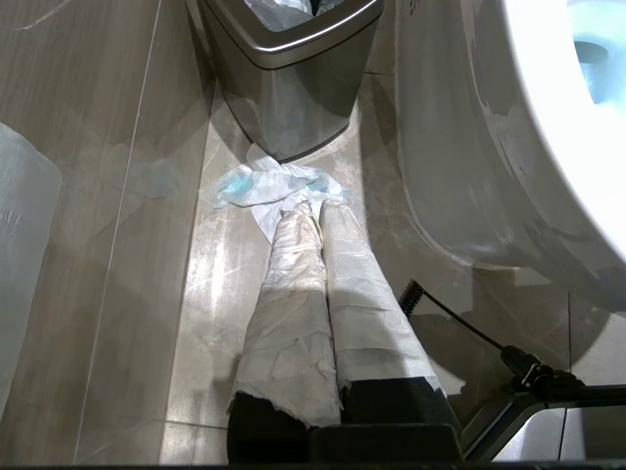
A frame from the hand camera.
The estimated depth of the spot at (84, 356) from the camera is 37 cm.
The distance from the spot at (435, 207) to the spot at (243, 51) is 37 cm.
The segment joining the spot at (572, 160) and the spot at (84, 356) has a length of 42 cm.
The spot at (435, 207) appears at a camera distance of 67 cm.
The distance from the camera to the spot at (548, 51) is 31 cm.
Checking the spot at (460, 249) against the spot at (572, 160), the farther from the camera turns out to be the spot at (460, 249).
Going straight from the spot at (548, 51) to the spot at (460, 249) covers 42 cm.
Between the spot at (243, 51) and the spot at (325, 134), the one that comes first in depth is the spot at (243, 51).
